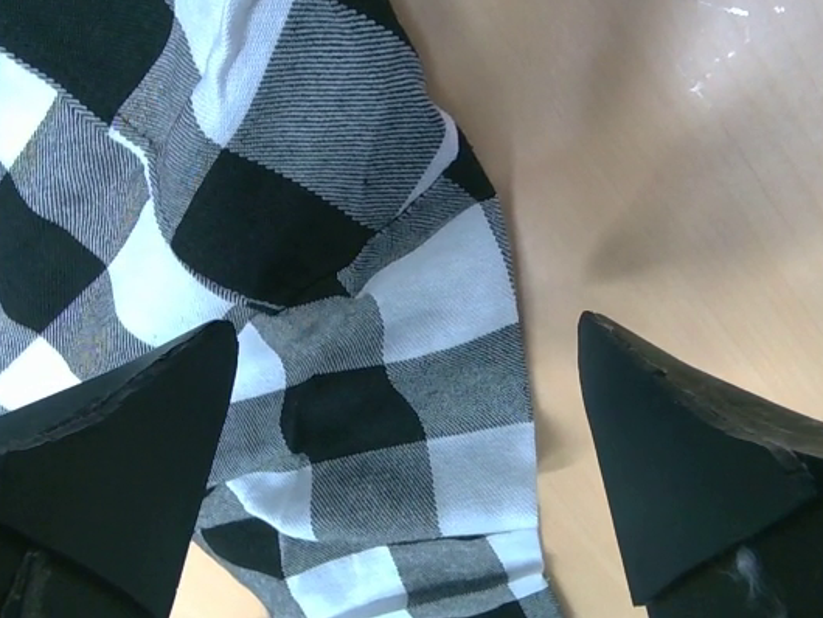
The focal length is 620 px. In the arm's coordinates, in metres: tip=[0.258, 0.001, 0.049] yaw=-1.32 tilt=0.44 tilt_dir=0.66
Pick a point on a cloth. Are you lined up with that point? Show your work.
Cloth: pixel (187, 131)
Going straight down, the gripper lands at: (423, 284)
Gap right in the image: about -0.054 m
Gap up in the image: about 0.046 m
Image right, in the arm's axes = (cos(yaw), sin(yaw)) = (cos(-1.32), sin(-1.32)) = (0.248, -0.969)
Image up, in the arm's axes = (-sin(yaw), cos(yaw)) = (0.969, 0.248)
Move = gap right * image right + gap up * image up = -0.054 * (0.248, -0.969) + 0.046 * (0.969, 0.248) = (0.031, 0.064) m
Target = tip + move = (0.258, 0.001) + (0.031, 0.064) = (0.289, 0.065) m
Distance to move = sqrt(0.031^2 + 0.064^2) = 0.071 m
Lined up (within 0.02 m)? 0.071 >= 0.02, so no
